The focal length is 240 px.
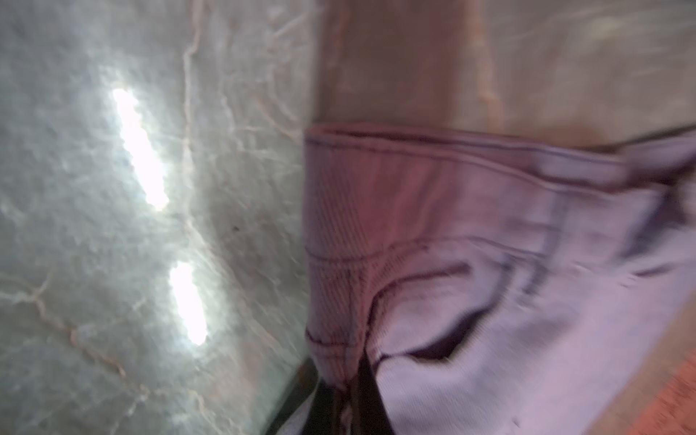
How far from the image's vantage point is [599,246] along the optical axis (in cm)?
12.7

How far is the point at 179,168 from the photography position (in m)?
0.068

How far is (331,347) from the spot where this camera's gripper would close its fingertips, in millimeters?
11

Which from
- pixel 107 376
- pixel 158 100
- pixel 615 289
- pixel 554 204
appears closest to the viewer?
pixel 158 100

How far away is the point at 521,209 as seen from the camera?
113 mm

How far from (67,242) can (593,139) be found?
0.662 ft

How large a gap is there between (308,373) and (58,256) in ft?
0.330

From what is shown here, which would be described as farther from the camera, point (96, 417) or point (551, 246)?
point (551, 246)

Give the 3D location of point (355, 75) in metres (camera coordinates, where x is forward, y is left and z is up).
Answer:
(0.073, -0.003, 0.039)

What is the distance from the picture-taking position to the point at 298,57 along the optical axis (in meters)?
0.067

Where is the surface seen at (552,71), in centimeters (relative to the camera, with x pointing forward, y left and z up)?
(9.4, -8.0, 5.2)

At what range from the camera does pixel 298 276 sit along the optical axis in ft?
0.310

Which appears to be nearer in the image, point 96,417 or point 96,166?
point 96,166

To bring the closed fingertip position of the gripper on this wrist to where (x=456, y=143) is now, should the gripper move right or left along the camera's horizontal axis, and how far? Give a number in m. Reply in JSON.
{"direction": "right", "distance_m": 0.043}

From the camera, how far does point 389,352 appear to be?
4.67 inches

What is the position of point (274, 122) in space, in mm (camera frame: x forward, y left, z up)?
(71, 21, 26)

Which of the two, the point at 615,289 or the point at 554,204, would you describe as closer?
the point at 554,204

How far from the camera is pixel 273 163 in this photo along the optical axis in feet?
0.248

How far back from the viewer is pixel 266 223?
0.082 meters

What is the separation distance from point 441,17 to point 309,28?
0.041m

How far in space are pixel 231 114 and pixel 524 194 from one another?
0.122 meters

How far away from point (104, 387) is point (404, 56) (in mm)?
148

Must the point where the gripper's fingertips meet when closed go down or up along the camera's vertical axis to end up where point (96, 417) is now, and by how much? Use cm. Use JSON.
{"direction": "down", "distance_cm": 2.0}

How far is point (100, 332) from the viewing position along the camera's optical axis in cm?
8.0

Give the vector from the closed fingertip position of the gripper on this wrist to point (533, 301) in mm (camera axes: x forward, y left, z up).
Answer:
(36, -101, 8)

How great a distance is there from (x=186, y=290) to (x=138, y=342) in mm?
25

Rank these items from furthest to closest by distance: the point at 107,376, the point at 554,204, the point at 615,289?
the point at 615,289 > the point at 554,204 > the point at 107,376
